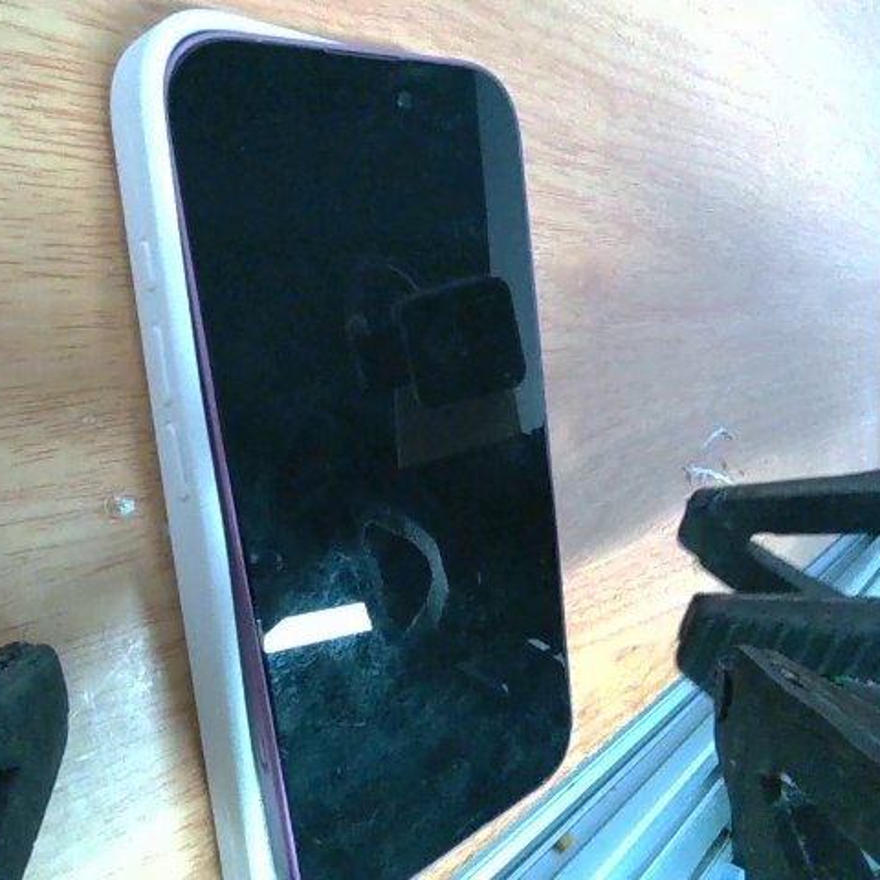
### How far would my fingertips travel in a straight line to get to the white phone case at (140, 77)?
88 millimeters

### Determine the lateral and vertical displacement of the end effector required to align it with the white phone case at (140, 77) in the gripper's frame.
34 millimeters left and 73 millimeters up

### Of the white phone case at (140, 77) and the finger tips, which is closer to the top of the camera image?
the white phone case at (140, 77)

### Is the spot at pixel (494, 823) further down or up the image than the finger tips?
down

